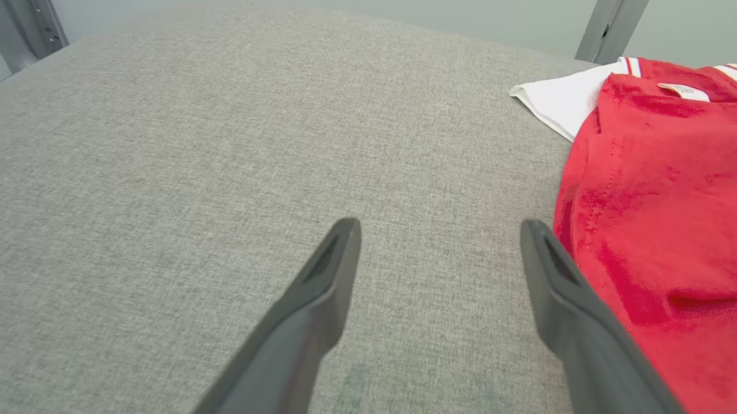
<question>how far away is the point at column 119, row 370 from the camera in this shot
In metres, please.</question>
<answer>The depth is 0.15 meters.</answer>
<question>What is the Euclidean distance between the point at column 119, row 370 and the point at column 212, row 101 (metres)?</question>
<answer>Roughly 0.17 meters in a straight line.</answer>
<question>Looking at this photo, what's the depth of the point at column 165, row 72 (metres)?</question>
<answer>0.29 meters from the camera.</answer>
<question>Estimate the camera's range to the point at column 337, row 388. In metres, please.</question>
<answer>0.14 meters or so.</answer>
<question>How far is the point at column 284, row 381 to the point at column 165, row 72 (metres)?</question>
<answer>It comes to 0.28 meters.</answer>
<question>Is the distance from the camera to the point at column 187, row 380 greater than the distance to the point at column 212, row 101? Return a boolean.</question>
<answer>False</answer>
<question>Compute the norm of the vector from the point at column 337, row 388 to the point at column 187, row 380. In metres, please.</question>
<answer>That's roughly 0.05 meters.</answer>
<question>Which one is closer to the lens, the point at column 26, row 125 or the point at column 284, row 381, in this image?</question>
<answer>Looks like the point at column 284, row 381.</answer>
